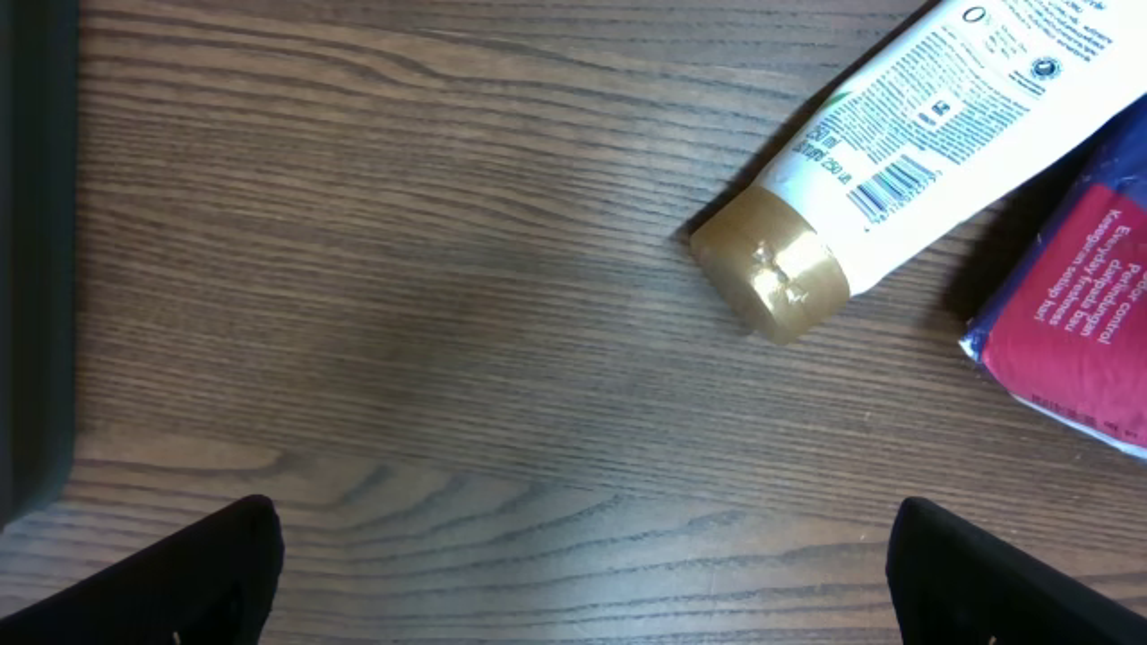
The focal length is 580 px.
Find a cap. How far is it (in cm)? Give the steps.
Location: (775, 271)
Edge pixels: (725, 209), (816, 323)
Span in the image = sqrt((816 - 725)^2 + (323 - 209)^2) = 146 px
Real span ≈ 4.5 cm
Distance = focal length * real span / span in the image = 580 * 4.5 / 146 = 17.9 cm
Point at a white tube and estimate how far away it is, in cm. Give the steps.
Location: (1006, 77)
Edge pixels: (873, 60), (977, 210)
Span in the image = sqrt((977 - 873)^2 + (210 - 60)^2) = 183 px
Real span ≈ 5.7 cm
Distance = focal length * real span / span in the image = 580 * 5.7 / 183 = 18.1 cm
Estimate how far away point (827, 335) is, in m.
0.220
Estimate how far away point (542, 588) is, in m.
0.240
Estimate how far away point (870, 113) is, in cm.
17.7
